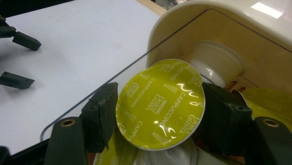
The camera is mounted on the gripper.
Input: Tell me how long the white capsule located at (x=215, y=63) is, end to end. No need to be exact. Don't use digits.
Output: forty-four millimetres
Input: How much is the width of the white capsule located at (x=215, y=63)? No need to be exact. Don't use digits.
Output: thirty millimetres
Input: Tell me which of the coffee capsule located at (x=160, y=104) and the white capsule located at (x=215, y=63) sits nearer to the lens.
Output: the coffee capsule
